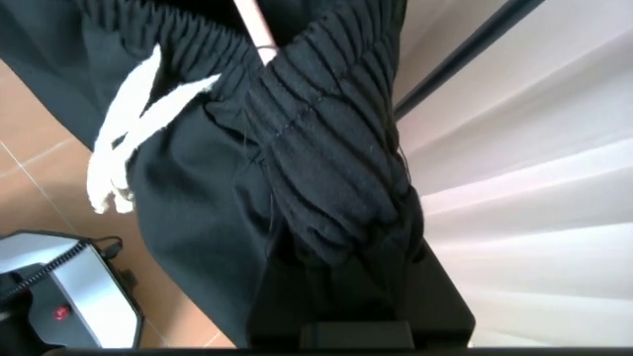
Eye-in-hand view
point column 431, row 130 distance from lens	837 mm
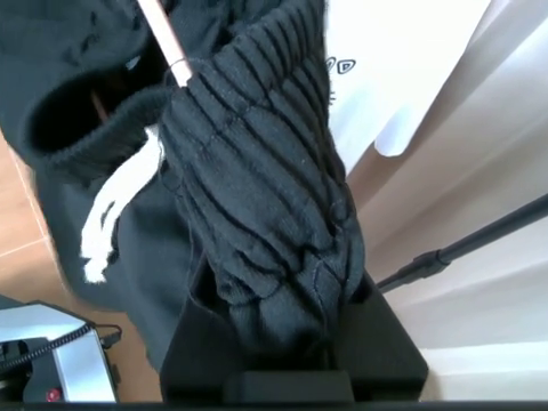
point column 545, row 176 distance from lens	616 mm
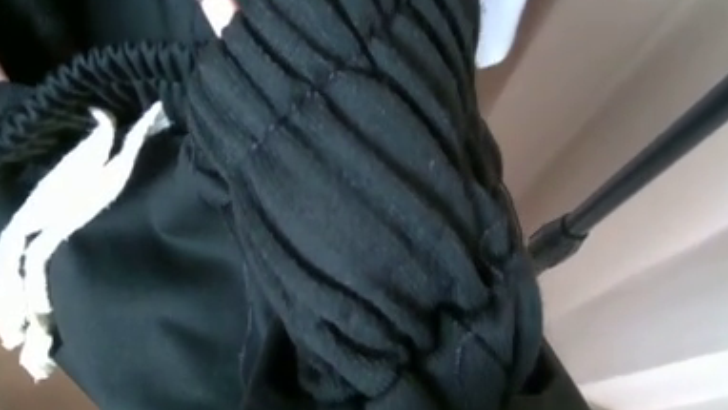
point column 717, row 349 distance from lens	785 mm
